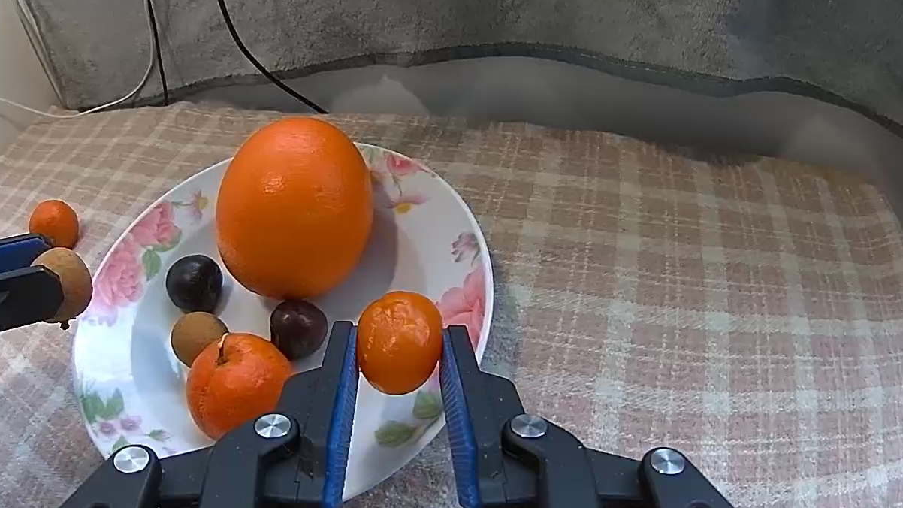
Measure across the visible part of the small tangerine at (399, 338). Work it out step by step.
Real span ≈ 2.7 cm
Endpoints: (399, 291), (399, 395)
Apparent span = 395 - 291 = 104 px
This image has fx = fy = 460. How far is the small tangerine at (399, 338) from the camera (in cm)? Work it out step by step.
Depth = focal length × real span / apparent span = 460 × 2.7 / 104 = 11.9 cm
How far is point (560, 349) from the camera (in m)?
0.169
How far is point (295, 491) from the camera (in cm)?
6.6
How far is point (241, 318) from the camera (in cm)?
19.6
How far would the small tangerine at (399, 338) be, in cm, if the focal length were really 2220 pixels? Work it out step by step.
Depth = focal length × real span / apparent span = 2220 × 2.7 / 104 = 57.6 cm
